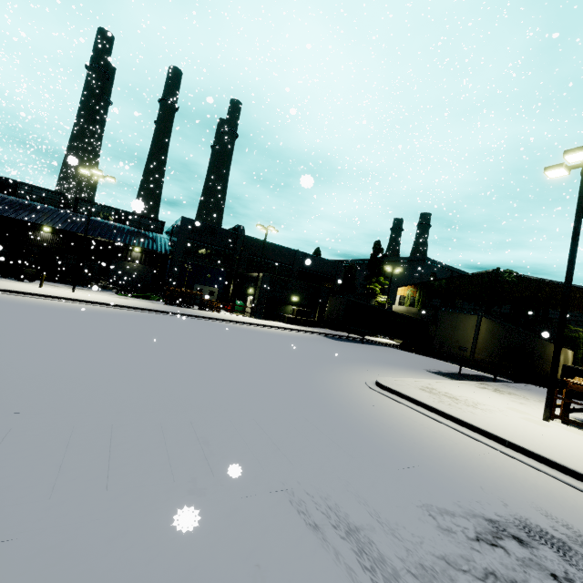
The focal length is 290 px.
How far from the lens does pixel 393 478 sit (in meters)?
5.30

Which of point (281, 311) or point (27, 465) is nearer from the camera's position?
point (27, 465)

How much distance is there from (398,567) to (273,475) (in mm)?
2036

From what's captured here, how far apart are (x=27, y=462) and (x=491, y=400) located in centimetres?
1510

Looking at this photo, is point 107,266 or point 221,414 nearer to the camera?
point 221,414

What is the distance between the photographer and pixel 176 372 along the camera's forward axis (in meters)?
9.08

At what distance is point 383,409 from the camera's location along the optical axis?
9.27 m

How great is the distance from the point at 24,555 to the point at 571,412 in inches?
630

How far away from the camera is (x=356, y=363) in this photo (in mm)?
17109

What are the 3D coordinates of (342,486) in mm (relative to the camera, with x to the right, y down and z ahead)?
(841, 3194, 4766)

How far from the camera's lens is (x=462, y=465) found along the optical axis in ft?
20.9

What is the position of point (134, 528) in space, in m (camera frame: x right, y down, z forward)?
(-1.76, 2.65, 3.26)

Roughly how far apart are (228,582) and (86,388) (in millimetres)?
5608

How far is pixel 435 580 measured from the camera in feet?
10.9

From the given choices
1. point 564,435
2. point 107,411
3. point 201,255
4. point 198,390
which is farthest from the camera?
point 201,255

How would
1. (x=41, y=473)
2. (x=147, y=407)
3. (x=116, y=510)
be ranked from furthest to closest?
(x=147, y=407) > (x=41, y=473) > (x=116, y=510)

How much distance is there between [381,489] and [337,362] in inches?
447

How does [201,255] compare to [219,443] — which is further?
[201,255]

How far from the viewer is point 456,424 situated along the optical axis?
8891 mm

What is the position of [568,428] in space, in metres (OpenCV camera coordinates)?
(9.78, 4.83, 10.27)

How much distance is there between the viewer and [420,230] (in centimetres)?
6594

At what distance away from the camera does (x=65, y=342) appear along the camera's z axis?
10.1 meters

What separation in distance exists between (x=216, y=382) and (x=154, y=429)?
11.2 ft
